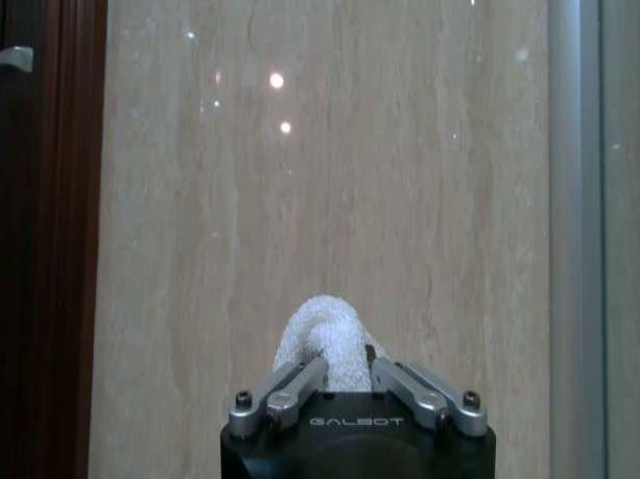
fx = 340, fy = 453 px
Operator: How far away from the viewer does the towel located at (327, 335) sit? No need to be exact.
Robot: Approximately 18 cm
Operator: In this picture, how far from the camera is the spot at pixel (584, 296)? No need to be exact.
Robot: Approximately 35 cm
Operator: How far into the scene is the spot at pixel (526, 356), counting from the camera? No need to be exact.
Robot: Approximately 38 cm
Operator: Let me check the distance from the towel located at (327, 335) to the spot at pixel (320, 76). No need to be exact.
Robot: Approximately 28 cm
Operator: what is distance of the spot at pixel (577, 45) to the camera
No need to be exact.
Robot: Approximately 37 cm
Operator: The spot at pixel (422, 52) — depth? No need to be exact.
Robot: Approximately 40 cm
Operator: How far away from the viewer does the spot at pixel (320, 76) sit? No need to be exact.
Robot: Approximately 40 cm
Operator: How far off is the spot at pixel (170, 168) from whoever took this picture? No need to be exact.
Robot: Approximately 39 cm
